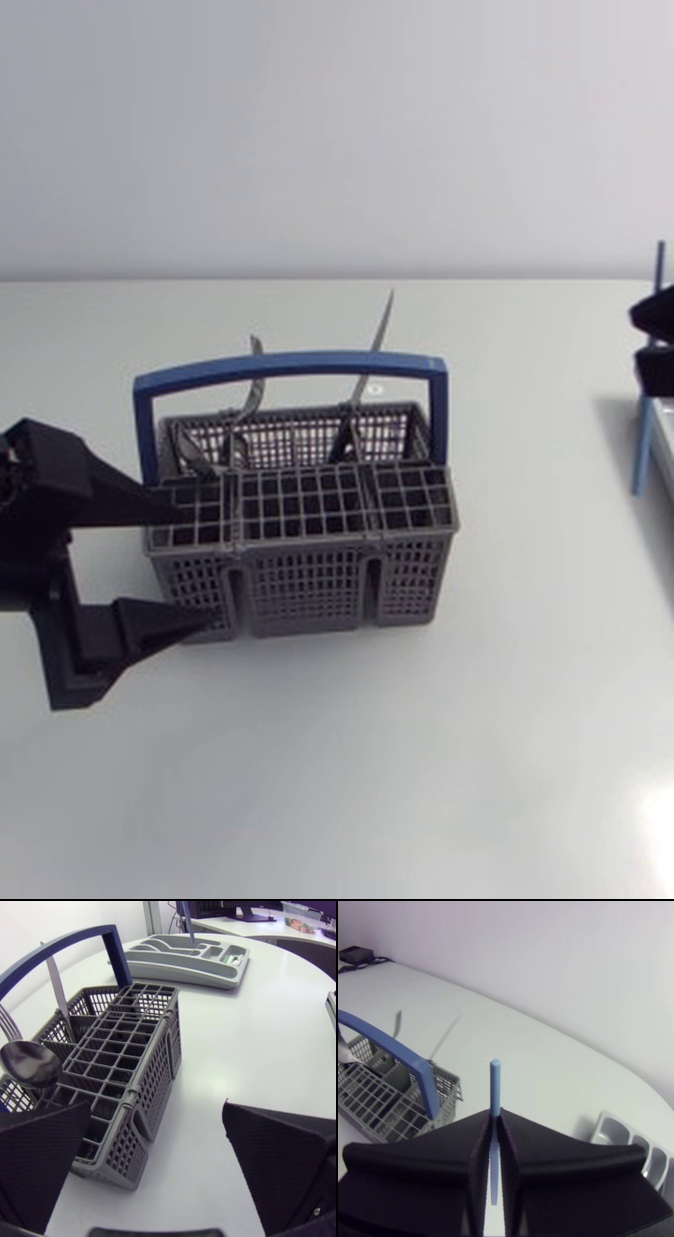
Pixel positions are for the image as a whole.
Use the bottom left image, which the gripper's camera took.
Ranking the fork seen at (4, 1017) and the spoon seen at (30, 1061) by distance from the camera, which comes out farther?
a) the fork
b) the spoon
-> a
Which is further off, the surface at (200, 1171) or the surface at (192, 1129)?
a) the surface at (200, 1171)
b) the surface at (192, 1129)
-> b
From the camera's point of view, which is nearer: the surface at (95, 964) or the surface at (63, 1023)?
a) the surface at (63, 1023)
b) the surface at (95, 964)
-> a
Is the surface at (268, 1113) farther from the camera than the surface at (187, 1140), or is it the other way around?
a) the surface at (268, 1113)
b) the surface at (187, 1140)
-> b
